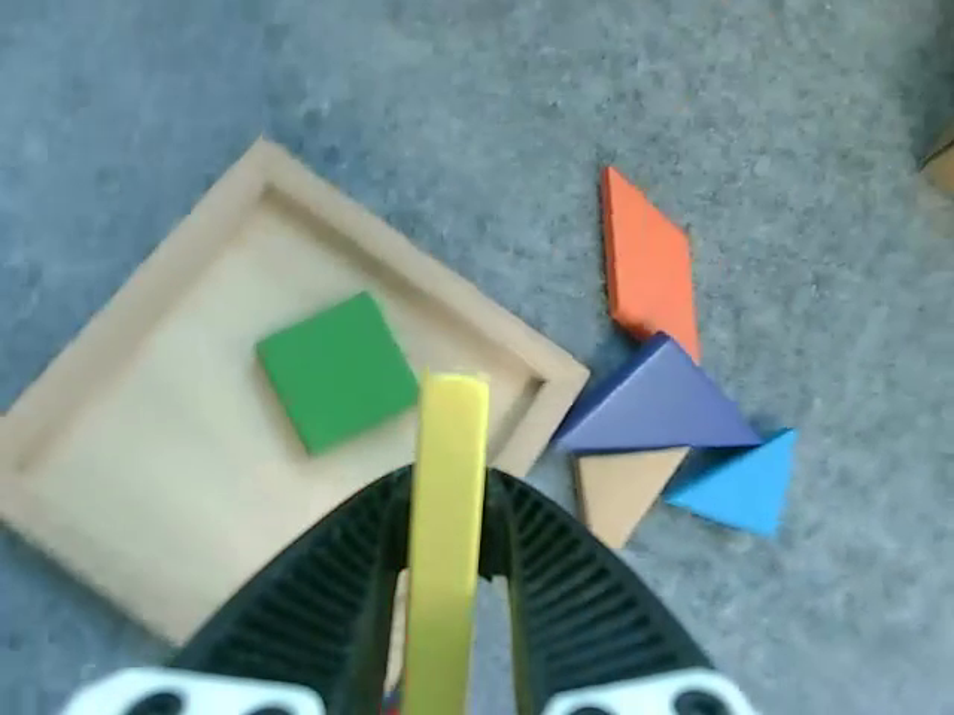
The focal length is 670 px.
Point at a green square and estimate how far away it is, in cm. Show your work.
Location: (339, 371)
Edges: (278, 403), (397, 343)
Size in the image = sqrt((397 - 278)^2 + (403 - 343)^2) = 133 px
Real size ≈ 3.5 cm
Distance from the camera = focal length * real size / size in the image = 670 * 3.5 / 133 = 17.6 cm
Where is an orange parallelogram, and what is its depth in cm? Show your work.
Location: (649, 261)
Edges: (604, 269), (690, 261)
Size in the image = sqrt((690 - 604)^2 + (269 - 261)^2) = 86 px
Real size ≈ 2.7 cm
Distance from the camera = focal length * real size / size in the image = 670 * 2.7 / 86 = 21.0 cm
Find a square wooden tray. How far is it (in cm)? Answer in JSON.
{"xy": [151, 285], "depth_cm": 18.4}
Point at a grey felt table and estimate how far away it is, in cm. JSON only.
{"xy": [746, 90], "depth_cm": 24.1}
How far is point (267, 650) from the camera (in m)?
0.079
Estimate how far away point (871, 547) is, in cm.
20.9
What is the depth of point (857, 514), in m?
0.211
